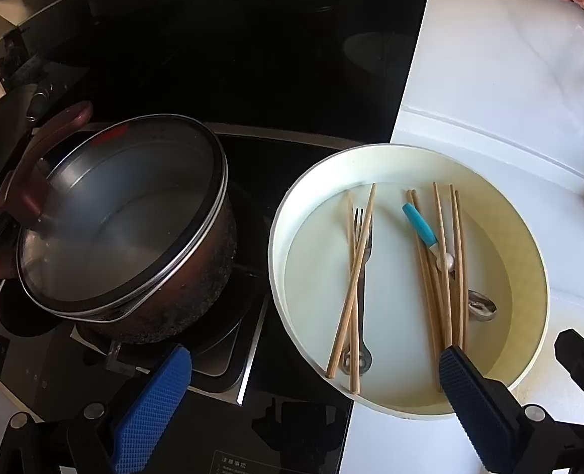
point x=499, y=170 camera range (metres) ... 0.43
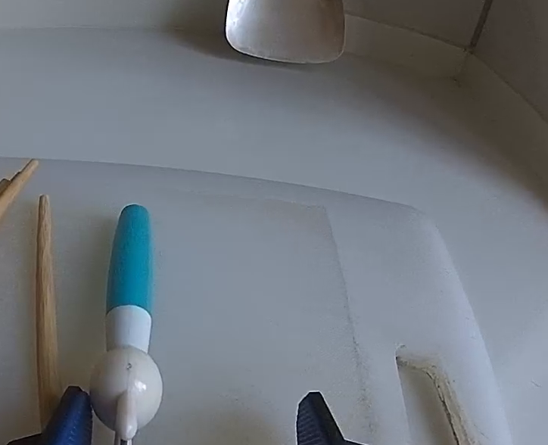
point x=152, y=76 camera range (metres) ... 0.31
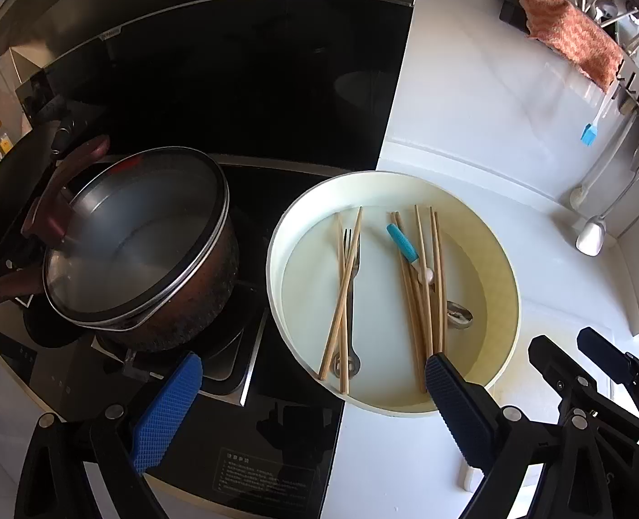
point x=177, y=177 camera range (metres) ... 0.25
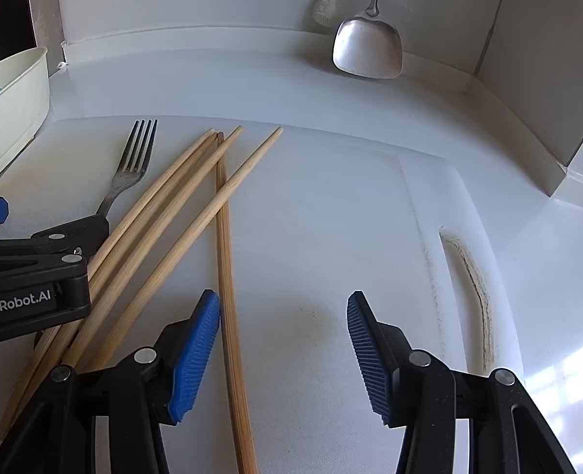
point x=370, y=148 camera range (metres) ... 0.23
